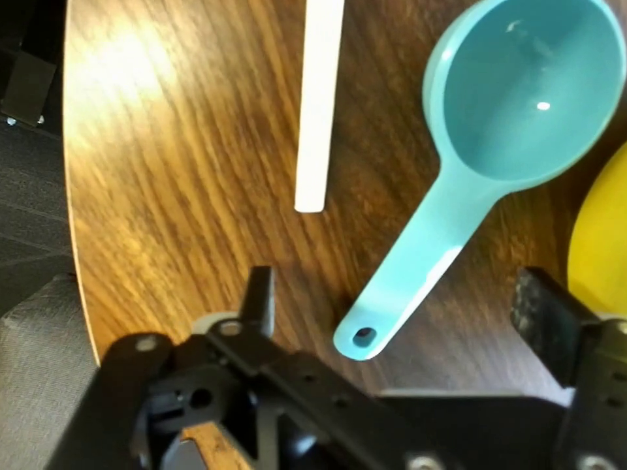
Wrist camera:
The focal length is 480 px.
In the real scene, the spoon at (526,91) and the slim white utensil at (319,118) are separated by 7.5 cm, point to point.
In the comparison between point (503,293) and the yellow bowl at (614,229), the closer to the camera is the yellow bowl at (614,229).
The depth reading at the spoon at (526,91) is 17.2 cm.
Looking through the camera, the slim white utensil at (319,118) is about 16.7 cm away.
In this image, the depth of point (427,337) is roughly 20.5 cm.
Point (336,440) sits 7.7 cm from the camera.
